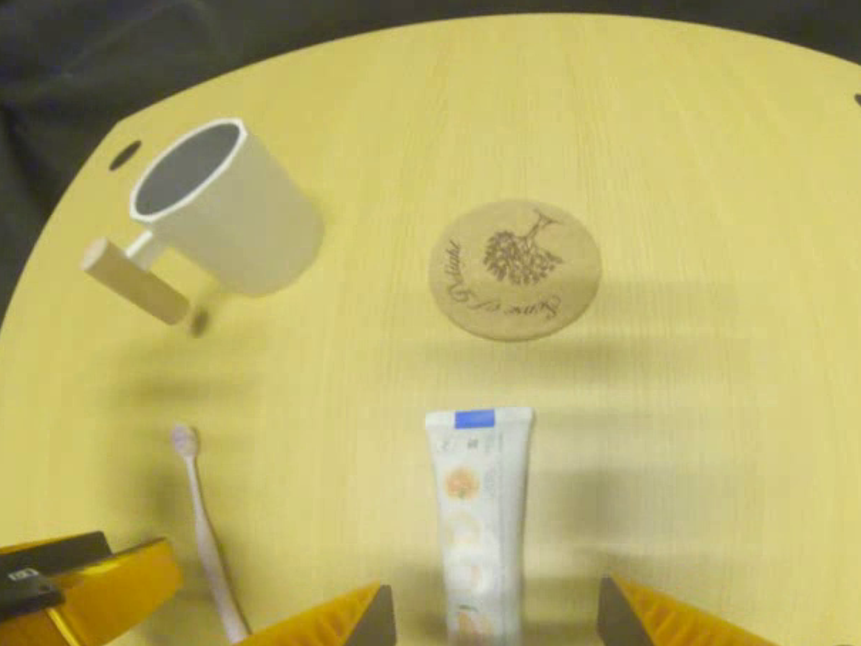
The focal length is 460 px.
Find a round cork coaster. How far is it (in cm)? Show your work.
Pixel: (515, 256)
Edge pixels: (429, 271), (601, 271)
Size in pixels = 601 - 429 = 172 px
Real size ≈ 9.8 cm
Distance from the camera = focal length * real size / size in pixels = 460 * 9.8 / 172 = 26.2 cm
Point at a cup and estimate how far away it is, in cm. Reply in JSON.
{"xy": [218, 204], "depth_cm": 17.7}
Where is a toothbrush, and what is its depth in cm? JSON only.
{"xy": [187, 441], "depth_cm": 24.4}
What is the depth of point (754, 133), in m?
0.256
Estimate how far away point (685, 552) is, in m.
0.194
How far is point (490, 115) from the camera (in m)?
0.294
